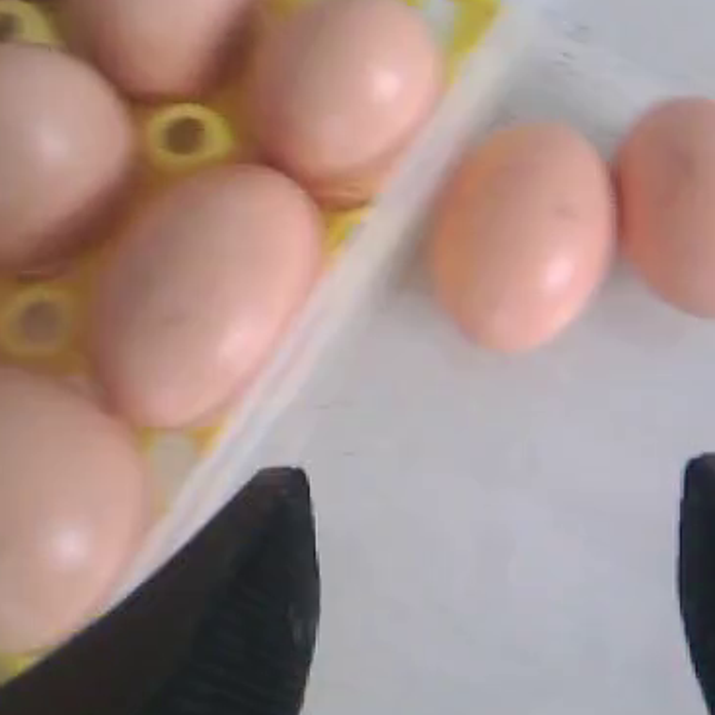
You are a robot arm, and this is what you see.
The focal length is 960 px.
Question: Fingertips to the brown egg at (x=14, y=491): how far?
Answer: 9.1 centimetres

